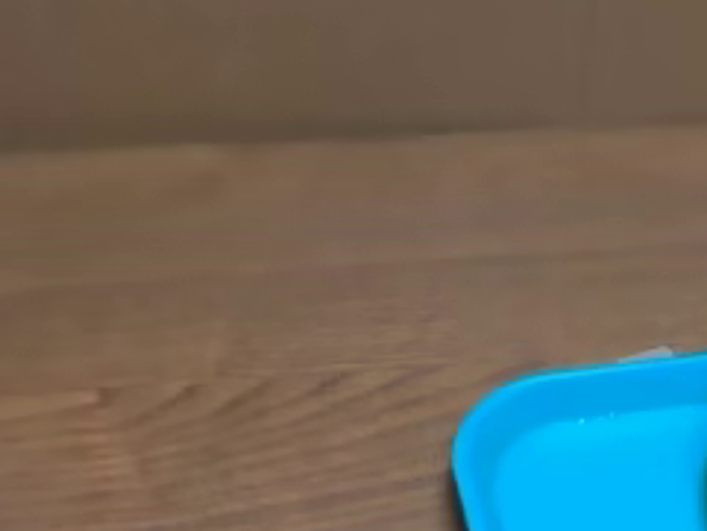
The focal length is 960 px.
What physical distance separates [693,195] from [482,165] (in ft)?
0.411

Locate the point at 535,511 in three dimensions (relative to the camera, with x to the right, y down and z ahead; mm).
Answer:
(63, 85, 323)

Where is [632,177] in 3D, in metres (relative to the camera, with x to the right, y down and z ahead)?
(0.165, -0.052, 0.549)

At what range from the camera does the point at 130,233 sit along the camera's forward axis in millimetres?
520

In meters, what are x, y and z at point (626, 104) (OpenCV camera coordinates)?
(0.182, -0.107, 0.617)

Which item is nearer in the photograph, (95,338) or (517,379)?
(517,379)

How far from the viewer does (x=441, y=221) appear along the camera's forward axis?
20.20 inches

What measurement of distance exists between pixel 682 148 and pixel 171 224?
0.313 m

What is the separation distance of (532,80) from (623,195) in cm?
11.8

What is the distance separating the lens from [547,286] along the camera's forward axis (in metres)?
0.452

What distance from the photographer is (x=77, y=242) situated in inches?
20.21

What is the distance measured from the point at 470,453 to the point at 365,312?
4.80 inches

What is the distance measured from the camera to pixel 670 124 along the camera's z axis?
0.616 metres

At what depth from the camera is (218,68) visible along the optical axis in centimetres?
60.6

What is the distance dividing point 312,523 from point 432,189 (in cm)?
26.3

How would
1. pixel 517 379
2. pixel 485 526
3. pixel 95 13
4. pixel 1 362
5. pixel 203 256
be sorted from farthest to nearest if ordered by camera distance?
pixel 95 13 > pixel 203 256 > pixel 1 362 > pixel 517 379 > pixel 485 526

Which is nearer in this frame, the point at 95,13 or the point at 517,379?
the point at 517,379

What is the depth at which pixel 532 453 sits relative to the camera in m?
0.347

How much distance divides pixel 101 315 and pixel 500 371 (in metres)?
0.186

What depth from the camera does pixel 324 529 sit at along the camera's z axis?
0.328 m

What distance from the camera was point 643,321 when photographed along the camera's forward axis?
422mm

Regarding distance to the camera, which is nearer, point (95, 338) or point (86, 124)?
point (95, 338)

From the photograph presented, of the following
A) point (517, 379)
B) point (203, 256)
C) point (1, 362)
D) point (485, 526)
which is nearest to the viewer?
point (485, 526)
